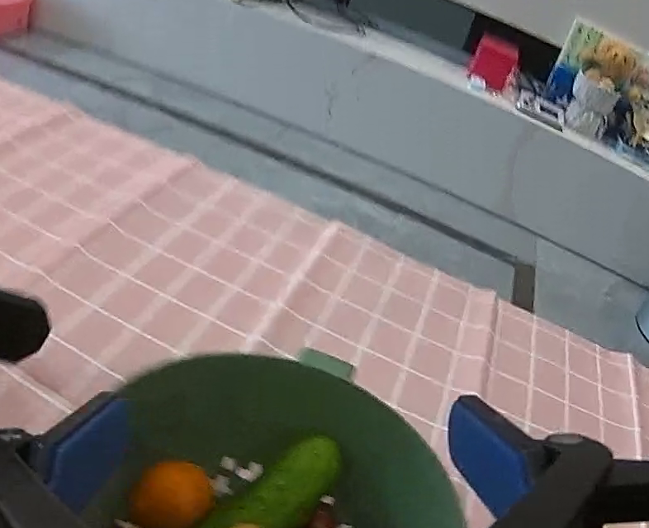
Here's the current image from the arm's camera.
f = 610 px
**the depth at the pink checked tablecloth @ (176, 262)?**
Around 51.3 centimetres.

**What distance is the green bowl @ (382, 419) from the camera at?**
Around 33.6 centimetres.

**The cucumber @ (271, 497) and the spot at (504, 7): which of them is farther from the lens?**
The spot at (504, 7).

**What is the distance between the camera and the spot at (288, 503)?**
Around 30.4 centimetres.

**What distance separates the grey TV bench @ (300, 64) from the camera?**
Around 172.5 centimetres.

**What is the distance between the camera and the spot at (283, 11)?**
Around 172.6 centimetres.

